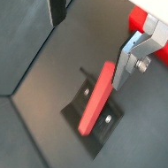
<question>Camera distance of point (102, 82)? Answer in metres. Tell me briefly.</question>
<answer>In this image, the depth of point (102, 82) is roughly 0.267 m.</answer>
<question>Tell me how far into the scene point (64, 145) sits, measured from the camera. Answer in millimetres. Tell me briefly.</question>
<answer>From the lens, point (64, 145) is about 387 mm away.</answer>
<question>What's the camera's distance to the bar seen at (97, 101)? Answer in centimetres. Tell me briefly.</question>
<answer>The bar seen at (97, 101) is at a depth of 28.5 cm.</answer>
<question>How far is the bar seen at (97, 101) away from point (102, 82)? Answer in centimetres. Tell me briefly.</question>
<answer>Measured point to point, the bar seen at (97, 101) and point (102, 82) are 3.4 cm apart.</answer>
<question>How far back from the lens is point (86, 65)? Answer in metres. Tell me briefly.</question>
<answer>The estimated depth of point (86, 65) from the camera is 0.391 m.</answer>
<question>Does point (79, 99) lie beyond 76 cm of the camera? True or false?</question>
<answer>False.</answer>
